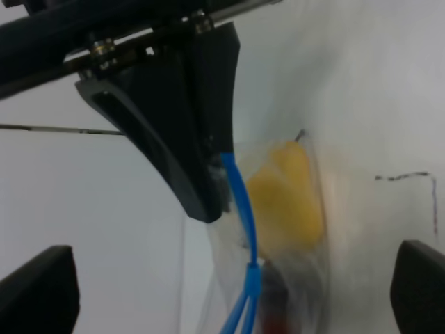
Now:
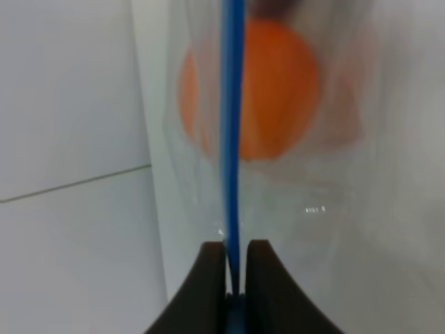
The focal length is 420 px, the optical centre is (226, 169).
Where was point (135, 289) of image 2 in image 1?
out of view
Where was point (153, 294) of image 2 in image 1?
out of view
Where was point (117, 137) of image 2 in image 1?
out of view
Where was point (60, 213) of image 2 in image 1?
out of view
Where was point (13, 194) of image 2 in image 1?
out of view
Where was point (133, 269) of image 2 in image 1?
out of view
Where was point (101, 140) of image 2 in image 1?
out of view
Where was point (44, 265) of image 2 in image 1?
out of view
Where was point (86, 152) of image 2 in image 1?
out of view
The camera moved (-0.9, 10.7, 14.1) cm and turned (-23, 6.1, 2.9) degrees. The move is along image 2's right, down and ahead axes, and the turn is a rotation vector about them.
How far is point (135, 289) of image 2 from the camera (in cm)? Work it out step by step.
In image 1: out of view, so can't triangulate
Depth: about 60.2 cm
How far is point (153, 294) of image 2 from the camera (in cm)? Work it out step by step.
In image 1: out of view, so can't triangulate
Depth: about 62.4 cm
